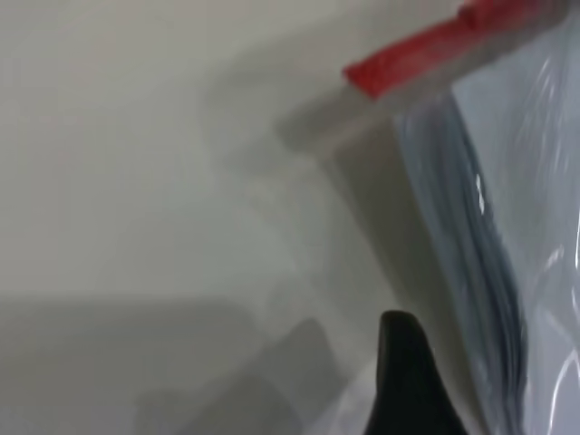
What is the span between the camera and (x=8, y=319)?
0.126m

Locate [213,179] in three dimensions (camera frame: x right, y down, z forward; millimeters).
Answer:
(-23, -12, 154)

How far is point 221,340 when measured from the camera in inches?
5.62

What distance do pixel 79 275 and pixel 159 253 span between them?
0.020 meters

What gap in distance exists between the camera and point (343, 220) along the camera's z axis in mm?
168

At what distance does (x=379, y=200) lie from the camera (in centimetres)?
17.7

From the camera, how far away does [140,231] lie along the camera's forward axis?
0.468ft

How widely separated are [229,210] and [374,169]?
53 mm

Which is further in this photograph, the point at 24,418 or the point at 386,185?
the point at 386,185

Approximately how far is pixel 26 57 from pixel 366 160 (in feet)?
0.330

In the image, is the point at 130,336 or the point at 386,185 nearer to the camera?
the point at 130,336

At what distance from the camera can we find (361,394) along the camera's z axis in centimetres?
16.0

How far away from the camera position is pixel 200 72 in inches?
6.31

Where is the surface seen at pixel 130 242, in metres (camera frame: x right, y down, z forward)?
(-0.042, 0.005, 0.141)

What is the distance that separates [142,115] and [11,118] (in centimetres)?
3.1

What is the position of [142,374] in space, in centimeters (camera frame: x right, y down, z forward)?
(-3.7, 3.6, 13.3)

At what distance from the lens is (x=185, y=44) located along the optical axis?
160 mm

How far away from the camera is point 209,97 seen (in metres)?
0.159

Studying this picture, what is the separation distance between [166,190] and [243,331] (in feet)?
0.140

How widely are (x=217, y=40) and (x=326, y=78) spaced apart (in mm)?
36

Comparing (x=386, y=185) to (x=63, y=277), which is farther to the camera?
(x=386, y=185)
